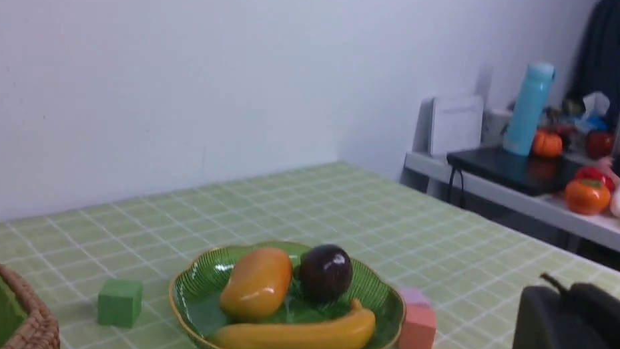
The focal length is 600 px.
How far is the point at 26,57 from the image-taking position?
2.494 feet

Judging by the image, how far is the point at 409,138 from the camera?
1.452m

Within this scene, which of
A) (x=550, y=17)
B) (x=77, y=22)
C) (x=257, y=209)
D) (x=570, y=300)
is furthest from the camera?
(x=550, y=17)

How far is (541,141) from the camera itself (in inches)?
61.69

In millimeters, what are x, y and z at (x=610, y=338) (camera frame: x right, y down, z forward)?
(48, 26, 95)

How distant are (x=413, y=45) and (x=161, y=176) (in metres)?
0.653

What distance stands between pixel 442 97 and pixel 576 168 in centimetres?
39.3

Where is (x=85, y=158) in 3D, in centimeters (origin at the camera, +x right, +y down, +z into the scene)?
(-31.9, -2.3, 86.7)

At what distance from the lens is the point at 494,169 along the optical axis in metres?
1.371

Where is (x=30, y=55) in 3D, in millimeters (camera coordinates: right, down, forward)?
(-347, -147, 762)

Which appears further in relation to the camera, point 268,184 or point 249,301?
point 268,184

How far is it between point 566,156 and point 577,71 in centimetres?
60.5

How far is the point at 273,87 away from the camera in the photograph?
1071mm

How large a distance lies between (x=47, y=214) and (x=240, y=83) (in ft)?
1.192

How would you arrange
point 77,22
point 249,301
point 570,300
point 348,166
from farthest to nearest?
point 348,166
point 77,22
point 249,301
point 570,300

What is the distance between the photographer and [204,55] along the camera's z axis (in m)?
0.944

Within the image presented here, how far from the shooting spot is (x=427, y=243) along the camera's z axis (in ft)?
3.128

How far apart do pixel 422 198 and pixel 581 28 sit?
116.8cm

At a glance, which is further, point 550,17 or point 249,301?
point 550,17

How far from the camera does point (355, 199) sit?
43.03 inches

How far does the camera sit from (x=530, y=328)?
0.351 ft

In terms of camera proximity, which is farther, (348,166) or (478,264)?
(348,166)

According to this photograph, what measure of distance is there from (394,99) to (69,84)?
29.34 inches
